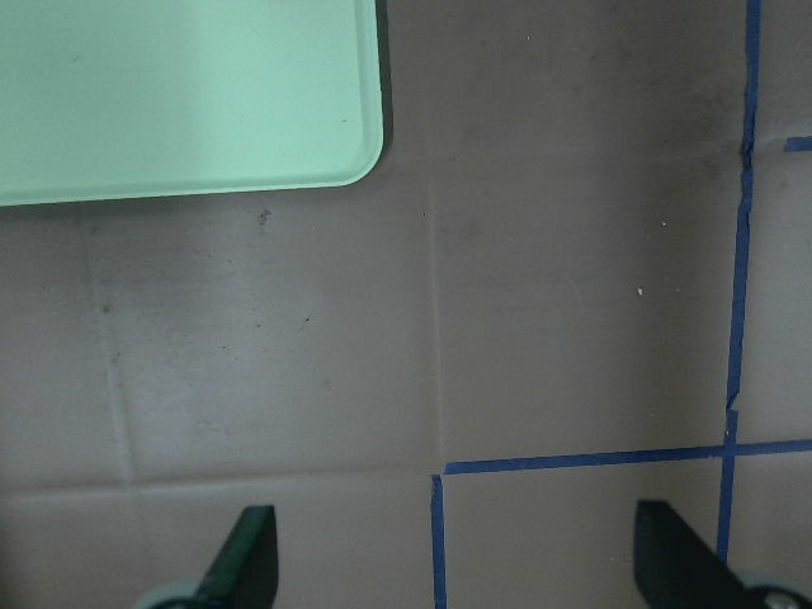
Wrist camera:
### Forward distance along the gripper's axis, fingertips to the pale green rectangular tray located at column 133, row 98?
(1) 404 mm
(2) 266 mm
(2) 266 mm

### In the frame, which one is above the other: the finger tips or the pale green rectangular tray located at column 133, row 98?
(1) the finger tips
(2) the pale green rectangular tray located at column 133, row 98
(2) the pale green rectangular tray located at column 133, row 98

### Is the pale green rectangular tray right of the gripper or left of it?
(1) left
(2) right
(1) left

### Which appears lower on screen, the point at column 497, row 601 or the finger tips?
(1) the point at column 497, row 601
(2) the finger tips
(1) the point at column 497, row 601

